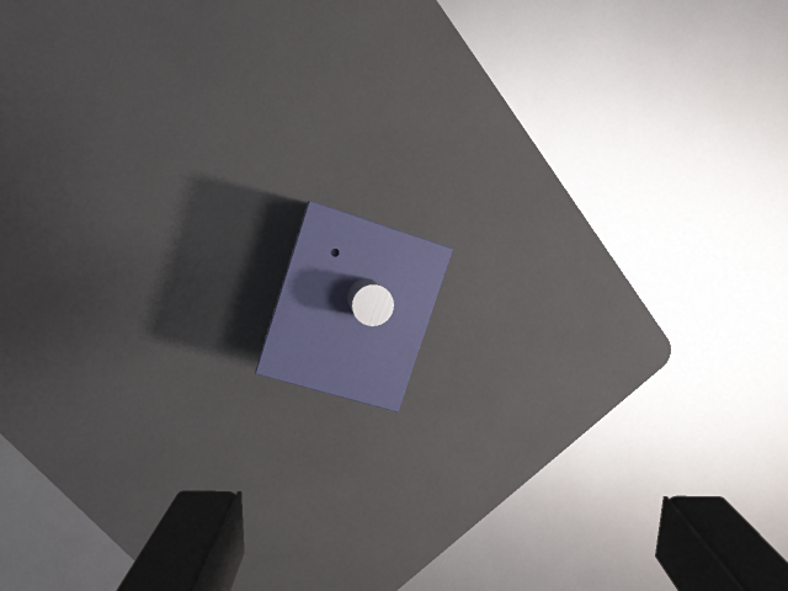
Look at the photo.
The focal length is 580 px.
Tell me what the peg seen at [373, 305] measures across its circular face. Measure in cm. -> 1.8
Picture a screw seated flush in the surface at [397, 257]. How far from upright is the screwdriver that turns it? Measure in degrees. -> 0
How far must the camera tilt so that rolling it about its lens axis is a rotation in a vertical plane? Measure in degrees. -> 78
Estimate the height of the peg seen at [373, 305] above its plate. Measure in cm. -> 2.5
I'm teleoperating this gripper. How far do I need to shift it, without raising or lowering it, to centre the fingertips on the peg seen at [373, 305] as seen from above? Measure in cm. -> 1.2
